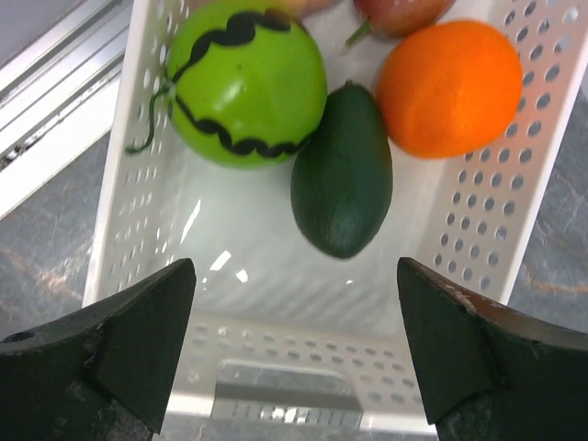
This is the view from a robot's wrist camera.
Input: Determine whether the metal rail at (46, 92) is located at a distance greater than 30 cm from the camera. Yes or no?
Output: No.
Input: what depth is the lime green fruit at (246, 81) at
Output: 14.9 cm.
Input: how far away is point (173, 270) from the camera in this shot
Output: 12.9 cm.
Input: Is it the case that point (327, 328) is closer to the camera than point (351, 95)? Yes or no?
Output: No.
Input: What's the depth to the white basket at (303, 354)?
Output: 23.1 cm.
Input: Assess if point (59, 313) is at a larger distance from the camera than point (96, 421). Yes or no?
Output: Yes.
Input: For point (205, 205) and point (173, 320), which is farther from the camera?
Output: Point (205, 205).
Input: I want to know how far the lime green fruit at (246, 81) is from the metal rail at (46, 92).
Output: 14.8 cm.
